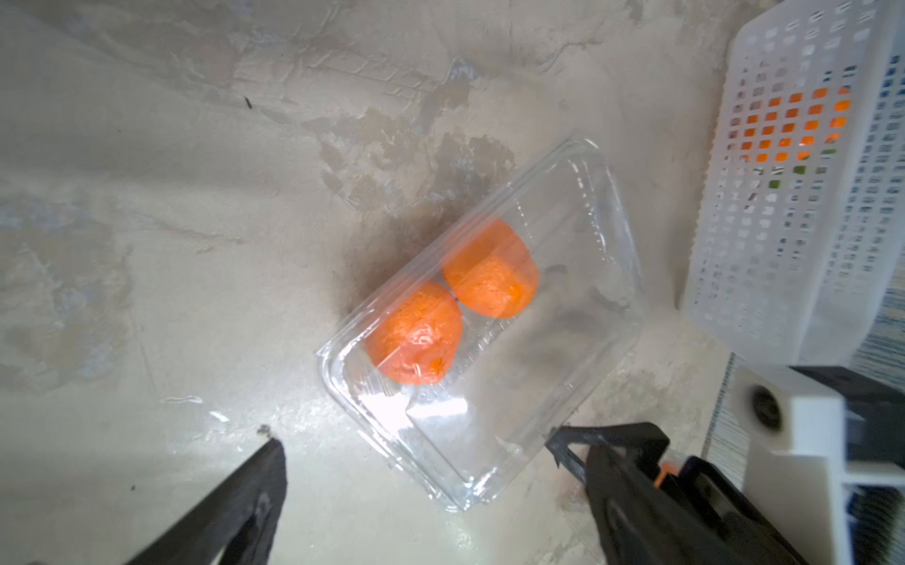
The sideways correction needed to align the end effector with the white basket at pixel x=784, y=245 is 296 mm to the right.
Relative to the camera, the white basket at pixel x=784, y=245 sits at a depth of 270 mm.
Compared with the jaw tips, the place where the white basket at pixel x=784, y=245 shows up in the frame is higher.
